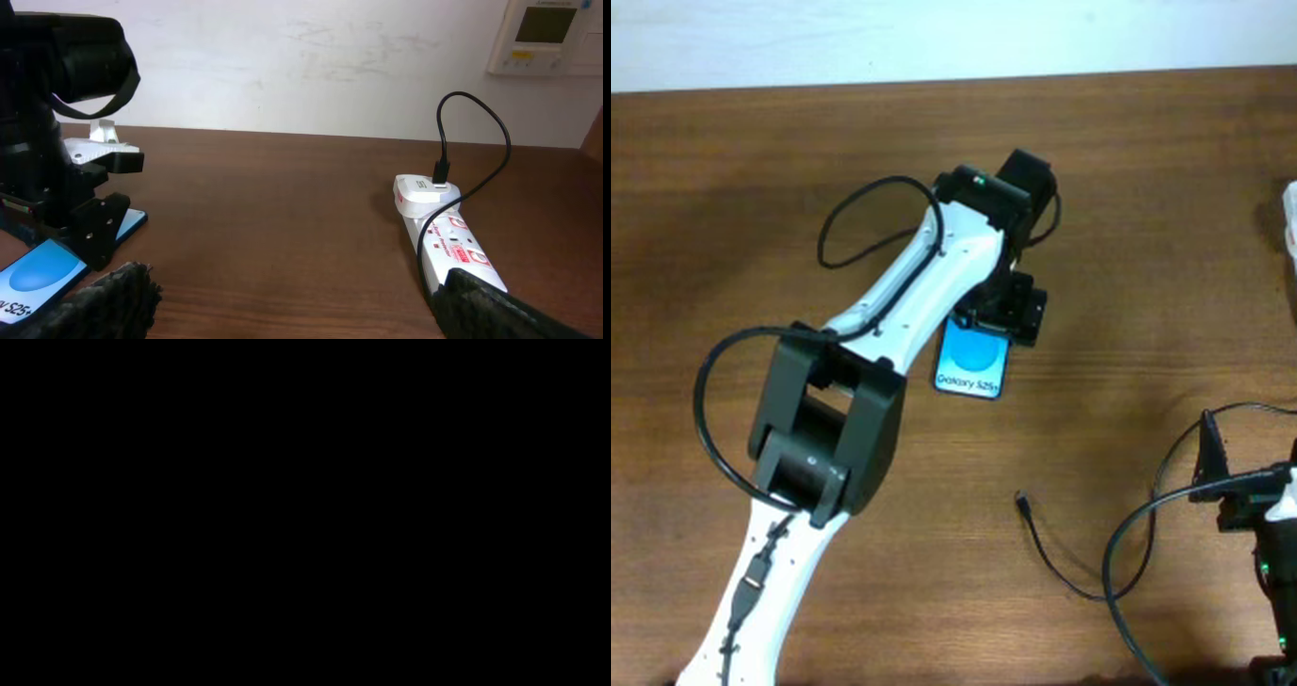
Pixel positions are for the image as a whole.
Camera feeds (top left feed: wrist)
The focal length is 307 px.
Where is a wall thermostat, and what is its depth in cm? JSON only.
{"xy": [546, 32], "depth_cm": 50.8}
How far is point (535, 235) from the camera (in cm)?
38.0
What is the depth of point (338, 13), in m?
0.519
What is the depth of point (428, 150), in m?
0.585
